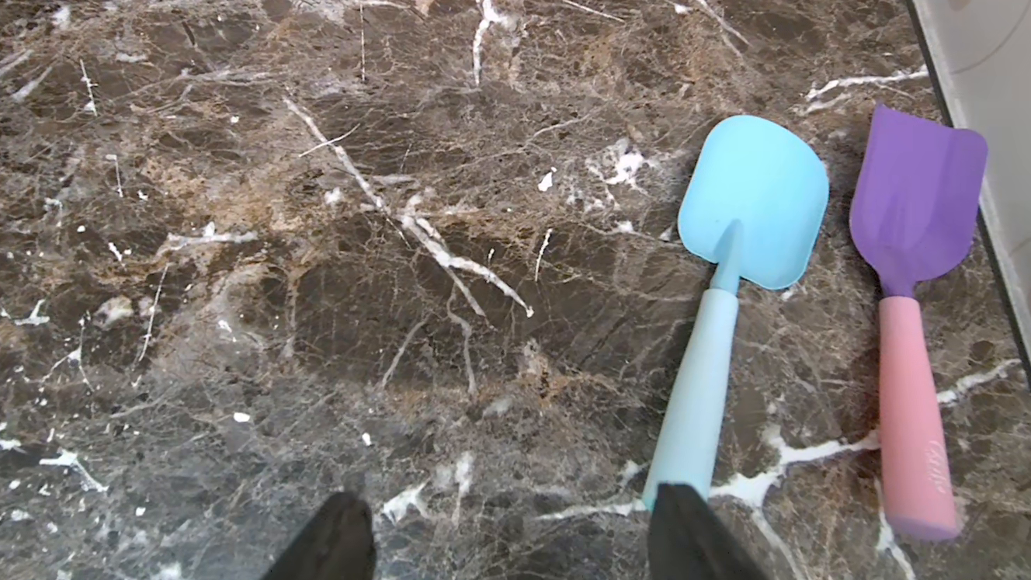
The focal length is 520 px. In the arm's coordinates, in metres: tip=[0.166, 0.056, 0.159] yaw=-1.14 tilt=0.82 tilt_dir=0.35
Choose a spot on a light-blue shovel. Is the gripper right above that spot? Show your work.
Light-blue shovel: pixel (753, 199)
Where the gripper would land: (484, 460)
Error right in the image ≈ 0.137 m
Error up in the image ≈ 0.120 m
Image right, in the arm's axes = (cos(yaw), sin(yaw)) = (cos(-1.14), sin(-1.14)) = (0.418, -0.909)
Image up, in the arm's axes = (-sin(yaw), cos(yaw)) = (0.909, 0.418)
Move = error right × image right + error up × image up = 0.137 × (0.418, -0.909) + 0.120 × (0.909, 0.418) = (0.166, -0.074) m
Goal = tip + move = (0.166, 0.056) + (0.166, -0.074) = (0.332, -0.018) m
Length of the move = √(0.166² + (-0.074)²) = 0.182 m
Lined up (within 0.02 m)? 0.182 ≥ 0.02, so no
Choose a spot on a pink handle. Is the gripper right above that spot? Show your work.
Pink handle: pixel (916, 421)
Where the gripper would land: (484, 460)
Error right in the image ≈ 0.195 m
Error up in the image ≈ 0.018 m
Image right, in the arm's axes = (cos(yaw), sin(yaw)) = (cos(-1.14), sin(-1.14)) = (0.418, -0.909)
Image up, in the arm's axes = (-sin(yaw), cos(yaw)) = (0.909, 0.418)
Move = error right × image right + error up × image up = 0.195 × (0.418, -0.909) + 0.018 × (0.909, 0.418) = (0.098, -0.170) m
Goal = tip + move = (0.166, 0.056) + (0.098, -0.170) = (0.264, -0.114) m
Length of the move = √(0.098² + (-0.170)²) = 0.196 m
Lined up (within 0.02 m)? 0.196 ≥ 0.02, so no
